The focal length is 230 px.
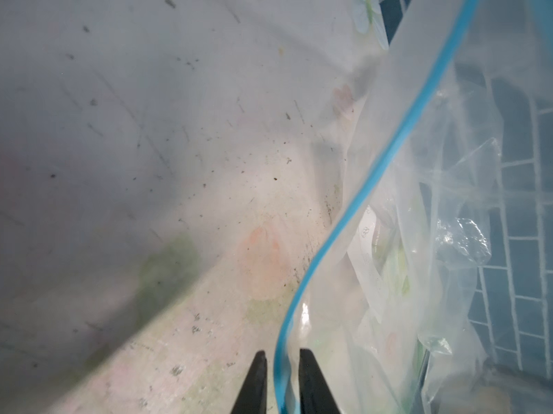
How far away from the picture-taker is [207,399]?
12.2cm

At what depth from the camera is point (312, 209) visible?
0.191m

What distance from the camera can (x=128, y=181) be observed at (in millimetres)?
108

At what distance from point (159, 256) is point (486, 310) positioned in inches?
25.26

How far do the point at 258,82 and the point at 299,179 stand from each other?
6.9cm

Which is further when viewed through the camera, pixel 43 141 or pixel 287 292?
pixel 287 292

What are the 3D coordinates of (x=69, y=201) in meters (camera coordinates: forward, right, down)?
(0.094, -0.081, -0.002)

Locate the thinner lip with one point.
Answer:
(373, 180)

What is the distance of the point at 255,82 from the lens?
160 mm

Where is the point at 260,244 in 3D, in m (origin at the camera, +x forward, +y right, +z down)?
(0.154, -0.010, 0.024)

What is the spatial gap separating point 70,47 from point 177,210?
2.84 inches

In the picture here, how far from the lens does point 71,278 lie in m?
0.092

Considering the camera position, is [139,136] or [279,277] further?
[279,277]

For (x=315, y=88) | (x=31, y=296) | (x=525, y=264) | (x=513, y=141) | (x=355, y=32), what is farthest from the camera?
(x=525, y=264)

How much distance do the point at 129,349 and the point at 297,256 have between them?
0.113 m

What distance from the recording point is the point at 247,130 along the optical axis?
6.03 inches

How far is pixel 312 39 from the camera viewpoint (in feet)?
0.674

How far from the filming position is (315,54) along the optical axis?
206 mm
